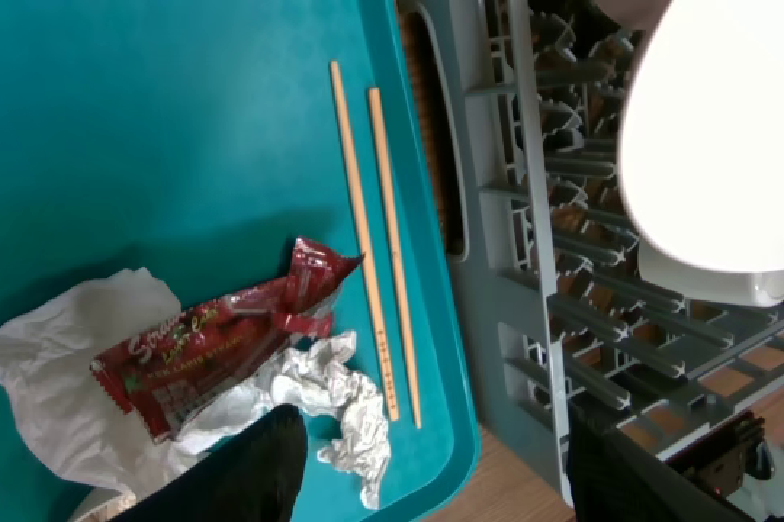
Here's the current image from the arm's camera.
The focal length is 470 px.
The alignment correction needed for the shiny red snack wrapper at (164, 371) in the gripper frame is 13 centimetres to the left and 8 centimetres down.
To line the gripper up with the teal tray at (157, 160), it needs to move 14 centimetres to the left.
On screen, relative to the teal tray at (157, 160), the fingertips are lower.
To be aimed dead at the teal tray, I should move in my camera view up.
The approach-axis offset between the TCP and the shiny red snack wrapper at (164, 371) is 11 centimetres.
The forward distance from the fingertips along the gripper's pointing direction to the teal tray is 17 centimetres.
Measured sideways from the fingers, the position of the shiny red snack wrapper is 13 centimetres to the left.
